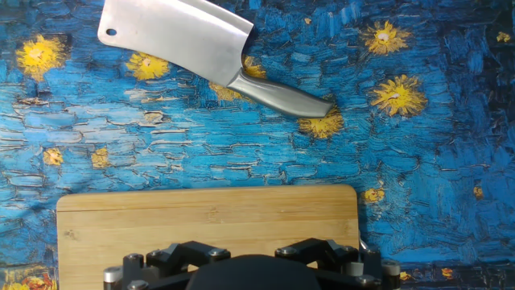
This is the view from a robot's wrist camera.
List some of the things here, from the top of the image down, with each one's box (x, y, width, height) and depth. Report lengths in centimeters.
metal cleaver: [97, 0, 236, 118]; 41.7 cm
wooden cutting board: [57, 185, 302, 105]; 40.3 cm

